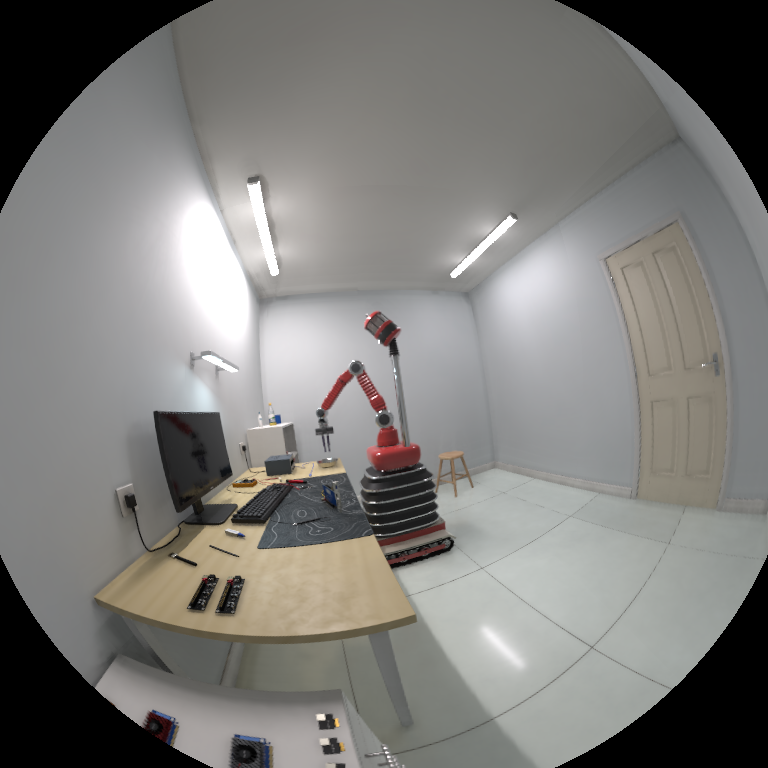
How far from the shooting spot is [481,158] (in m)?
1.080

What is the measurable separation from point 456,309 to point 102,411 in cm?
360.7

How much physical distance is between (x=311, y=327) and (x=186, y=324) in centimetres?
190.3

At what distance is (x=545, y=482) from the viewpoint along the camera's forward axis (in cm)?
223.2

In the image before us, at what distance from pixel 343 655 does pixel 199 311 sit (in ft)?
6.117

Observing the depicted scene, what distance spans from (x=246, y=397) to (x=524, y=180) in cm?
282.3

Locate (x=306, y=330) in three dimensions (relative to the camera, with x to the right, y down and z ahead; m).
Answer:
(-0.896, -0.619, 2.793)

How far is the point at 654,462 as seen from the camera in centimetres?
106.8

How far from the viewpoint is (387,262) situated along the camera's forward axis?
242.0 cm

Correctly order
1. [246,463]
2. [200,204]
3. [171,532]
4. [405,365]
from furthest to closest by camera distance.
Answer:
1. [405,365]
2. [246,463]
3. [200,204]
4. [171,532]

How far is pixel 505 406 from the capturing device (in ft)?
9.654

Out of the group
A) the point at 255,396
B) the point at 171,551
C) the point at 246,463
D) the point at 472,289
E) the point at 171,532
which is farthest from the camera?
the point at 472,289

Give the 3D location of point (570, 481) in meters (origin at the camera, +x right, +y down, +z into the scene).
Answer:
(1.867, 0.976, 1.924)

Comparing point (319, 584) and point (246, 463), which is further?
point (246, 463)

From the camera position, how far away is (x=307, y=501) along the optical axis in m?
0.949

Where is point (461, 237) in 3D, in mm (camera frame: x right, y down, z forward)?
(731, -1383, 2040)

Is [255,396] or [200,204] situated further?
[255,396]

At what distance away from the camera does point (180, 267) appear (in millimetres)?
833

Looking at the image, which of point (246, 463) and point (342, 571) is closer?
point (342, 571)

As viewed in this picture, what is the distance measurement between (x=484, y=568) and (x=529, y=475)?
1.723 m

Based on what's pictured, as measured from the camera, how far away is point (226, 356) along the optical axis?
153.3 centimetres

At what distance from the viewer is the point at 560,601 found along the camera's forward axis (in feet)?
2.275

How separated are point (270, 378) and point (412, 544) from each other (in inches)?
86.40
